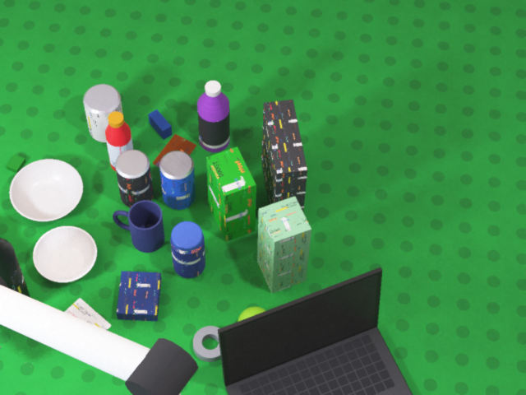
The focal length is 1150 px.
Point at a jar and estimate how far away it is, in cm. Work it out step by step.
Pixel: (188, 249)
Opposite edges: (171, 250), (203, 248)
Size in pixels = √((203 - 171)² + (250 - 248)²) = 32 px
True size ≈ 5.9 cm
Distance = focal length · true size / size in pixels = 1150 · 5.9 / 32 = 212.0 cm
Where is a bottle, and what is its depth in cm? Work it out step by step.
Pixel: (117, 137)
Opposite edges: (107, 142), (130, 138)
Size in pixels = √((130 - 107)² + (142 - 138)²) = 23 px
True size ≈ 4.6 cm
Distance = focal length · true size / size in pixels = 1150 · 4.6 / 23 = 230.0 cm
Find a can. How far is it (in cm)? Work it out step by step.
Pixel: (177, 179)
Opposite edges: (161, 181), (194, 178)
Size in pixels = √((194 - 161)² + (181 - 178)²) = 33 px
True size ≈ 6.3 cm
Distance = focal length · true size / size in pixels = 1150 · 6.3 / 33 = 219.5 cm
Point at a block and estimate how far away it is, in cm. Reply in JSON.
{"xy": [16, 164], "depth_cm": 234.0}
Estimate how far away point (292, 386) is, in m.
2.102
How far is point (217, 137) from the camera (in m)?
2.331
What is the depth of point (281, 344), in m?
2.068
